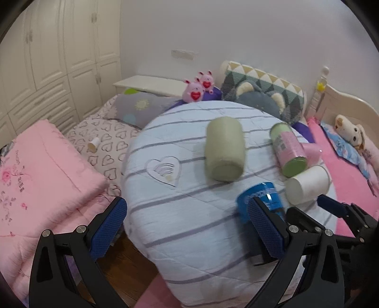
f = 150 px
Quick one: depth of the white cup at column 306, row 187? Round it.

7 inches

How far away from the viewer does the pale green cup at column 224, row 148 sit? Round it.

9 inches

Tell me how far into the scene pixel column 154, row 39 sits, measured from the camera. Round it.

46 inches

